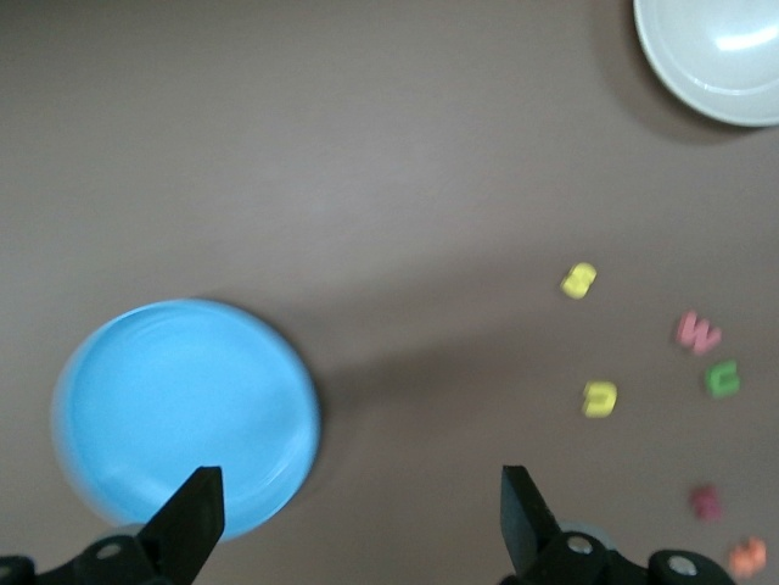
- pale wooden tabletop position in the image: Can't see any pale wooden tabletop
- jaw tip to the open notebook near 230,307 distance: No open notebook in this image
